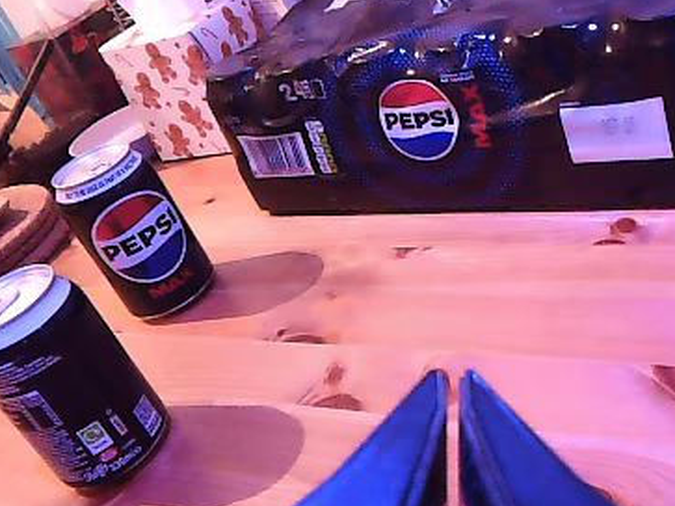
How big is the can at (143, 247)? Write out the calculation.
Actual size ≈ 12.1 cm
Opposite edges: (85, 154), (180, 307)
Size in pixels = √((180 − 85)² + (307 − 154)²) = 180 px
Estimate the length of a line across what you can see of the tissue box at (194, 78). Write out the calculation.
Actual size ≈ 12.5 cm
Opposite edges: (175, 26), (221, 152)
Size in pixels = √((221 − 175)² + (152 − 26)²) = 134 px
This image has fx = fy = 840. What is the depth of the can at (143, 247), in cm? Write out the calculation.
Distance = focal length × actual size / size in pixels = 840 × 12.1 / 180 = 56.5 cm
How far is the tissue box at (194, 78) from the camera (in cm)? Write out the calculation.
Distance = focal length × actual size / size in pixels = 840 × 12.5 / 134 = 78.4 cm
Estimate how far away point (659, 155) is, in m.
0.478
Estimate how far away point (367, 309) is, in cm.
51.8
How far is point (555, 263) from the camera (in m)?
0.493
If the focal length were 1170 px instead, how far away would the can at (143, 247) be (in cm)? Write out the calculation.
Distance = focal length × actual size / size in pixels = 1170 × 12.1 / 180 = 78.7 cm
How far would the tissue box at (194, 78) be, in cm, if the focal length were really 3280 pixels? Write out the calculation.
Distance = focal length × actual size / size in pixels = 3280 × 12.5 / 134 = 306.0 cm
